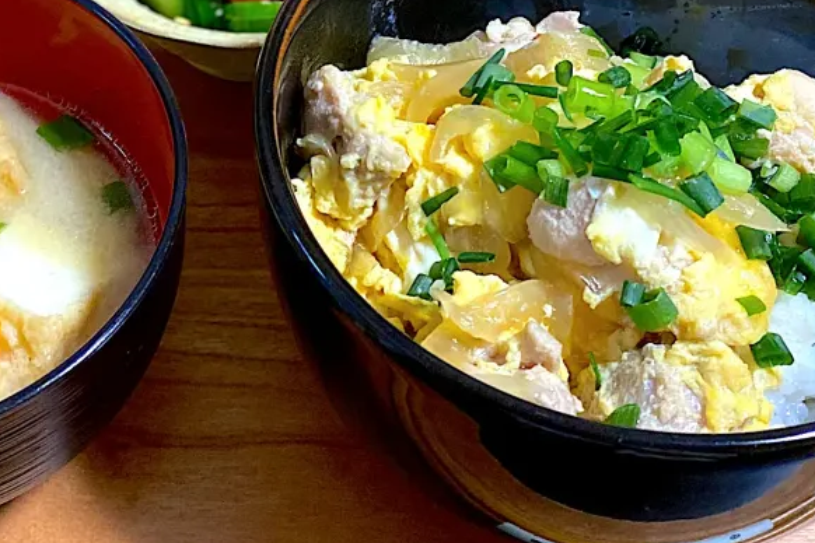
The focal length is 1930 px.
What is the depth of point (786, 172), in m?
0.358
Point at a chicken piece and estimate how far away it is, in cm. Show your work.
Location: (684, 388)
Opposite edges: (581, 382), (765, 395)
Span in the image = √((765 − 581)² + (395 − 382)²) = 184 px
Real span ≈ 3.2 cm
Depth = focal length × real span ÷ span in the image = 1930 × 3.2 ÷ 184 = 33.6 cm
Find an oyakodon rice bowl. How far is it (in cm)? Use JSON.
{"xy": [616, 224], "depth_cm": 33.9}
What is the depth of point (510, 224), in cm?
35.7
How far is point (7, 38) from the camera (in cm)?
40.4
